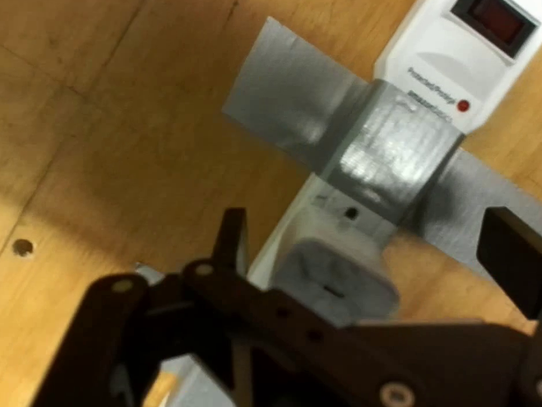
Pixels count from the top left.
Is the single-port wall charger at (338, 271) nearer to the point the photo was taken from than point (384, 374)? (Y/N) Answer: N
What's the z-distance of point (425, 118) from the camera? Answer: 0.176 metres
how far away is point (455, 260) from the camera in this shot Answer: 0.214 metres
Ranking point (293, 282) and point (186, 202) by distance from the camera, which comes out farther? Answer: point (186, 202)
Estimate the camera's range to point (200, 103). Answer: 0.204 metres
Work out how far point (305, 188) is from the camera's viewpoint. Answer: 0.199 metres
